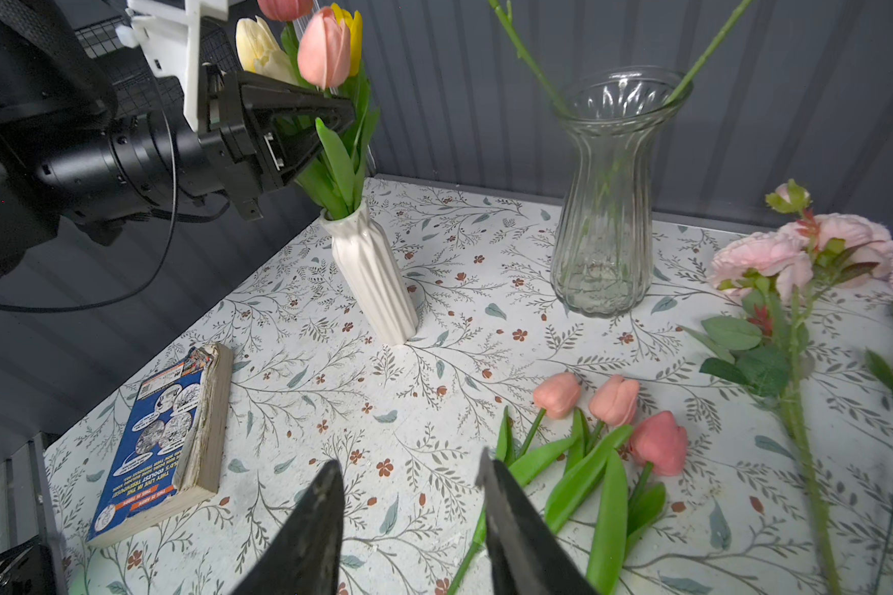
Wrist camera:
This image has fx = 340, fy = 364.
### How far ahead of the fingertips is the white vase seen at (374, 281), measured along the gripper's pointing direction, in inches?
~10.6 inches

### left or right of the gripper, the white vase seen at (374, 281)?
left

